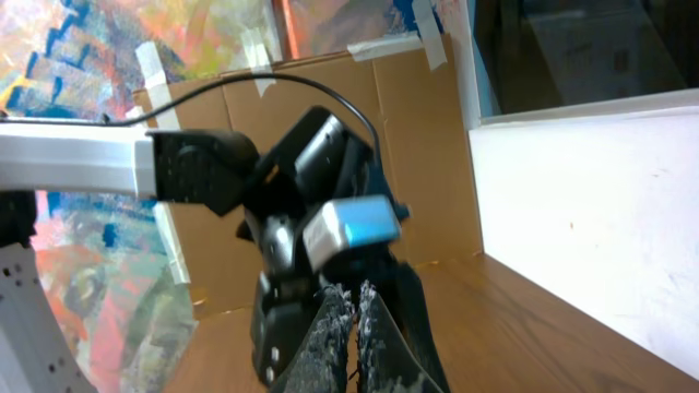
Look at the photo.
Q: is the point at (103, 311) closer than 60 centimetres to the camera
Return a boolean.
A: False
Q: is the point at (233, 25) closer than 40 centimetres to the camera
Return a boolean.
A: False
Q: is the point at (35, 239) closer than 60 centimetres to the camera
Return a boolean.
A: False
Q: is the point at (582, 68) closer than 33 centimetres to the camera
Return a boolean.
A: False
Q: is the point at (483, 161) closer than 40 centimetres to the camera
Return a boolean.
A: False
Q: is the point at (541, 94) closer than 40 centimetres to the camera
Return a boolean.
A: False
